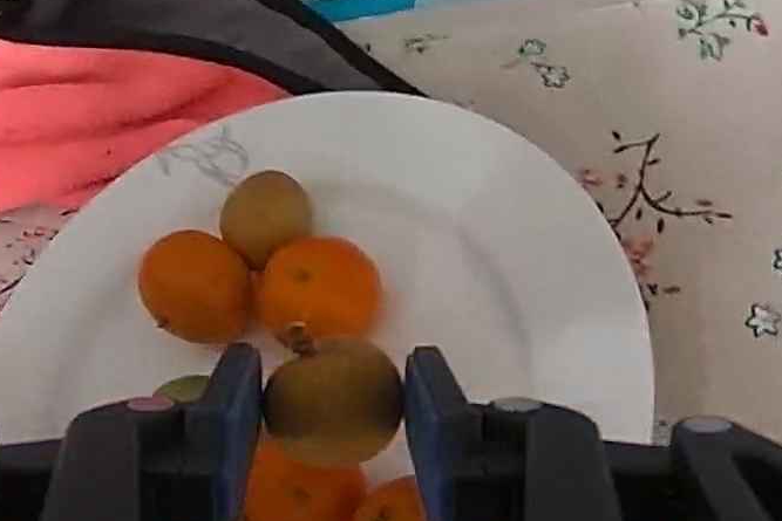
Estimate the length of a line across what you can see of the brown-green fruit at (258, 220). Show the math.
Physical span ≈ 2.7 cm
Edge pixels: (226, 243), (304, 188)
Span in pixels = √((304 - 226)² + (243 - 188)²) = 95 px
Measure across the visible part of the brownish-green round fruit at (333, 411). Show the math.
Physical span ≈ 2.0 cm
Edge pixels: (333, 341), (333, 464)
Span in pixels = 464 - 341 = 123 px
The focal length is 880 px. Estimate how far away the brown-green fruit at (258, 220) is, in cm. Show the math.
Distance = focal length · physical span / span in pixels = 880 · 2.7 / 95 = 25.0 cm
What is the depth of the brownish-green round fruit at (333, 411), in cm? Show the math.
Distance = focal length · physical span / span in pixels = 880 · 2.0 / 123 = 14.3 cm
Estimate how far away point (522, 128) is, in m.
0.27
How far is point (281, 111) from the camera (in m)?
0.28
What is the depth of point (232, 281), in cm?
23.5
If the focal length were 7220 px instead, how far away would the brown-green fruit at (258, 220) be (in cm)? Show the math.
Distance = focal length · physical span / span in pixels = 7220 · 2.7 / 95 = 205.2 cm
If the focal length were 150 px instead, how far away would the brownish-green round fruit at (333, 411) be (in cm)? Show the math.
Distance = focal length · physical span / span in pixels = 150 · 2.0 / 123 = 2.4 cm
